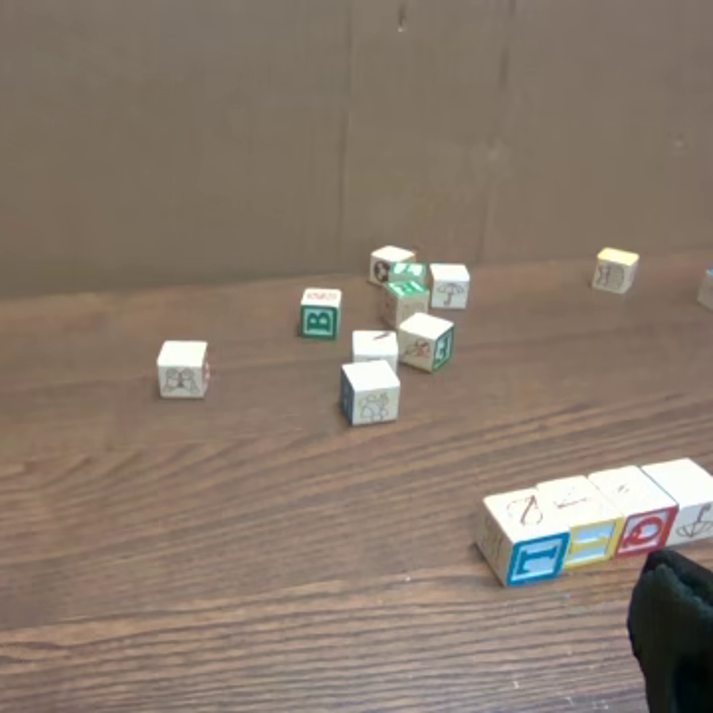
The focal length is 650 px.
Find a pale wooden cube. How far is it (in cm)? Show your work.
Position in the image: (519, 531)
Endpoints: (512, 493), (530, 581)
Size in pixels = sqrt((530 - 512)**2 + (581 - 493)**2) = 90 px
Actual size ~ 4.1 cm
Depth = focal length * actual size / size in pixels = 650 * 4.1 / 90 = 29.6 cm
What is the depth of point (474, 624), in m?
0.288
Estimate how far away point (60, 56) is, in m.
0.516
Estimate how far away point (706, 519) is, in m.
0.320
